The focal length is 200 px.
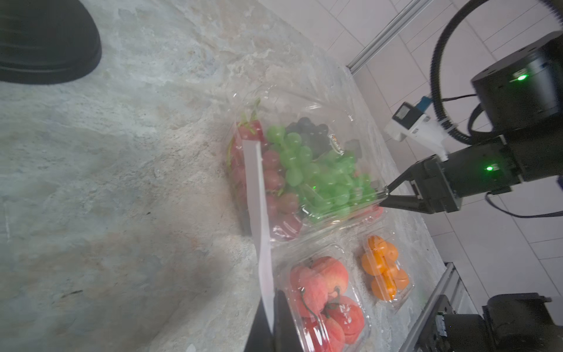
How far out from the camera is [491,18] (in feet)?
1.656

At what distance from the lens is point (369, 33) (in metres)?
0.660

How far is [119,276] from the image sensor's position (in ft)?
0.435

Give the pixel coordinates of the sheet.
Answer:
[257, 198]

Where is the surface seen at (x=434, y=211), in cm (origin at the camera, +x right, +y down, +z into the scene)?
(22.3, 3.4, 27.1)

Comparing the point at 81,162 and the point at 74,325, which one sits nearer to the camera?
the point at 74,325

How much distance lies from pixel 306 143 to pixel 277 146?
3.5 centimetres

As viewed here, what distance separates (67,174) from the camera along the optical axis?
0.137m

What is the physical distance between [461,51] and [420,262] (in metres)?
0.559

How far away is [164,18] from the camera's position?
25.3cm

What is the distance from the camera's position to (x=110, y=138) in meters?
0.163

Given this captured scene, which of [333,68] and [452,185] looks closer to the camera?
[452,185]

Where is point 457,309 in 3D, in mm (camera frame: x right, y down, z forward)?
(426, 268, 452)

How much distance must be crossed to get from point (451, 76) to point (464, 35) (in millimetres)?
95

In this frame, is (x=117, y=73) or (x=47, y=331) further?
(x=117, y=73)

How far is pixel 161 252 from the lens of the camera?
15.2 cm

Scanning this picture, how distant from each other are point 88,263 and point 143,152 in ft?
0.288

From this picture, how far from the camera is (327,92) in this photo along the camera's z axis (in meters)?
0.501
